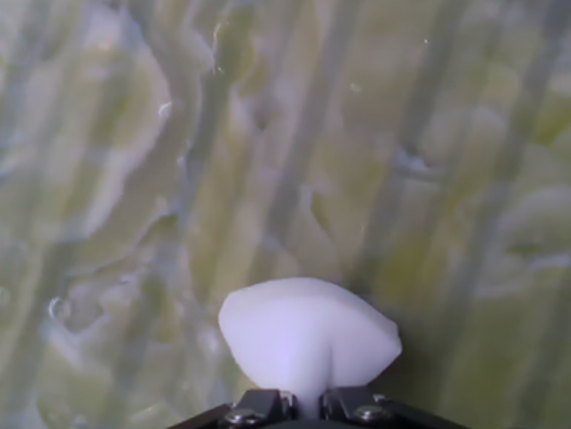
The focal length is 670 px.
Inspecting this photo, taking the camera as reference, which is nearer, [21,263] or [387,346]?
[387,346]

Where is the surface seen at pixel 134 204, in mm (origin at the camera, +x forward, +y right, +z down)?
(278, -62, -4)

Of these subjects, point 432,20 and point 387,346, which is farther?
point 432,20

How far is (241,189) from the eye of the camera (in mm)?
274

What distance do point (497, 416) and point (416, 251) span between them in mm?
74

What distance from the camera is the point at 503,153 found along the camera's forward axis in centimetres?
26.3

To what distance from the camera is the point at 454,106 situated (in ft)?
0.87

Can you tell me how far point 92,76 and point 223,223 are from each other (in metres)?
0.08

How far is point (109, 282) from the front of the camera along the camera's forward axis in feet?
0.92

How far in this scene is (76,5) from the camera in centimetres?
27.7

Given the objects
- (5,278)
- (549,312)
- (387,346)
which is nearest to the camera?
(387,346)

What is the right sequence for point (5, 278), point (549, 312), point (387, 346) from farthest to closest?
point (5, 278)
point (549, 312)
point (387, 346)

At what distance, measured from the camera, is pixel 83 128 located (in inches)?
10.98

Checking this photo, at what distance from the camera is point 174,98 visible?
0.28 metres

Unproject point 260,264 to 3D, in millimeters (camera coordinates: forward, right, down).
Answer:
(274, -10, 21)

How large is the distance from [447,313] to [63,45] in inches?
7.48

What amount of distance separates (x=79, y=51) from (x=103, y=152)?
42 millimetres

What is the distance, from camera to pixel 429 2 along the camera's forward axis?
0.866 ft

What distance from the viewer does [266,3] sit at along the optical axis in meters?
0.27

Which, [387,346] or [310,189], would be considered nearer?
[387,346]

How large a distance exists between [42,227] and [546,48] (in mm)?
216

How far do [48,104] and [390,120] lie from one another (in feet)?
0.46

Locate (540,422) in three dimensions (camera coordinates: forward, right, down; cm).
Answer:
(26.5, 10.2, 8.3)
